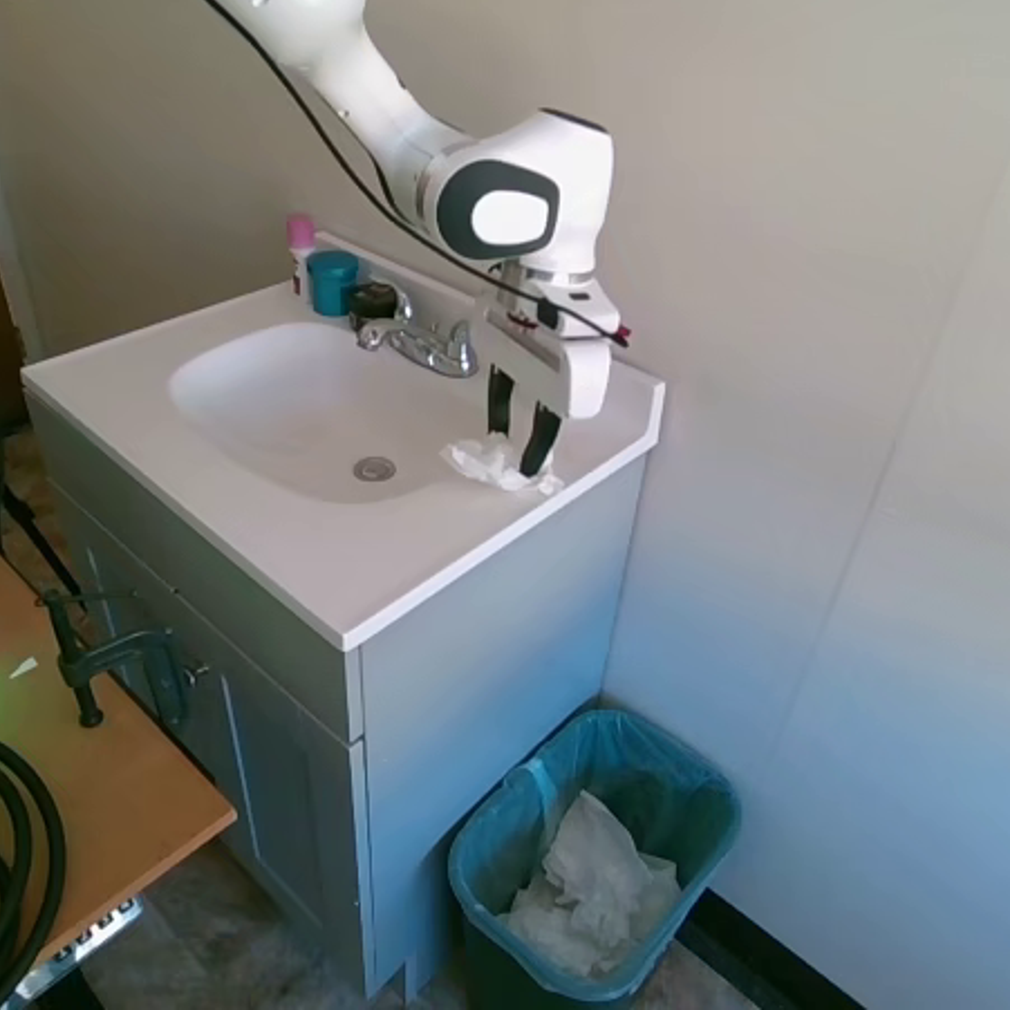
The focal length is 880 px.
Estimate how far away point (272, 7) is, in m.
0.589
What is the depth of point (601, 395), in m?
0.809
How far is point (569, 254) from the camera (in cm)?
78.9
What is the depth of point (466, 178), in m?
0.712
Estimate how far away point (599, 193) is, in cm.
77.0
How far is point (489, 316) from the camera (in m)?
0.912
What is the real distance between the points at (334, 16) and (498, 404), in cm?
42.3
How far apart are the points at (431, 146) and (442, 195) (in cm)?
7.4
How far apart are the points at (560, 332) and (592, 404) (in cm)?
7.6
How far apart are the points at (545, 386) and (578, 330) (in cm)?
7.4
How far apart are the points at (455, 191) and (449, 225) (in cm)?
2.8
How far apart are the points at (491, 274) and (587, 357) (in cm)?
19.0
